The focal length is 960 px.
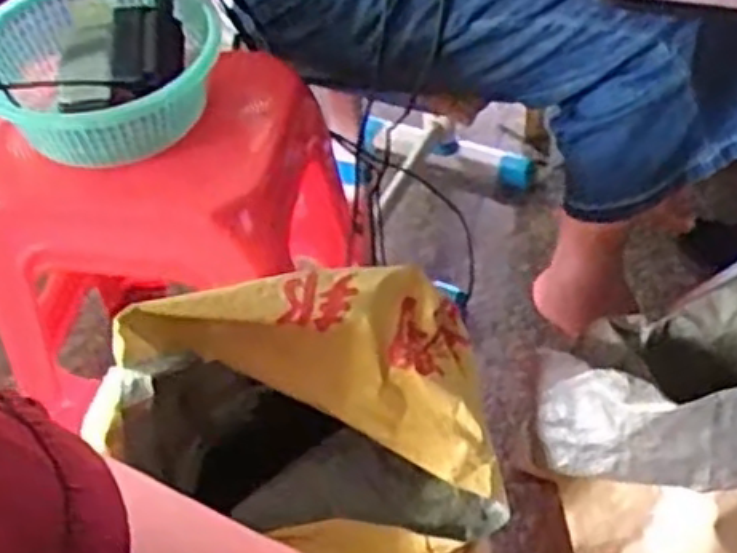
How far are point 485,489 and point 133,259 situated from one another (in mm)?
422

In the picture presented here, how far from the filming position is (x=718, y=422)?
2.831 feet

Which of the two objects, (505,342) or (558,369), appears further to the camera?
(505,342)

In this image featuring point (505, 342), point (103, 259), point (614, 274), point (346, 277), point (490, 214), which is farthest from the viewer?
point (490, 214)

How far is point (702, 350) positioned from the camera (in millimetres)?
1019

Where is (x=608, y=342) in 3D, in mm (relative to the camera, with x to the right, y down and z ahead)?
(262, 72, 1040)

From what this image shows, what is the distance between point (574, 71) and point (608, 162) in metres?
0.13

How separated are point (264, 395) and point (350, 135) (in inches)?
15.41

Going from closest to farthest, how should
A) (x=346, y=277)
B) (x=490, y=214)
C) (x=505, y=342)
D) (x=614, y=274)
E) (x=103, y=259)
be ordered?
(x=346, y=277) → (x=103, y=259) → (x=614, y=274) → (x=505, y=342) → (x=490, y=214)

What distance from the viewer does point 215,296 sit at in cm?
87.7

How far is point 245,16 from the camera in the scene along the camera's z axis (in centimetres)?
114.8

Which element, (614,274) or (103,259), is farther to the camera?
(614,274)

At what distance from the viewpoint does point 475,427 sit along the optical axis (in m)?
0.95

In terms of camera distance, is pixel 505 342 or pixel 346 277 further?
pixel 505 342

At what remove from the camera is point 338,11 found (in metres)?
1.03

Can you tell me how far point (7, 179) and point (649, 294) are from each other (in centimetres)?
98.4

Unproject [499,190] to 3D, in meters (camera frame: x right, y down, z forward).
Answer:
(0.220, -0.144, 1.608)

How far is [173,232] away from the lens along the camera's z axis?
95.7cm

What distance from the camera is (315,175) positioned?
1216mm

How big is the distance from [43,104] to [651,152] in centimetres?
63.6

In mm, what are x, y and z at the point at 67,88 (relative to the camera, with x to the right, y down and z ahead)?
(-286, -179, 918)

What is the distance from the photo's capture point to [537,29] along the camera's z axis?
0.98 m

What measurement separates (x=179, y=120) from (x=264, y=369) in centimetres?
25.4
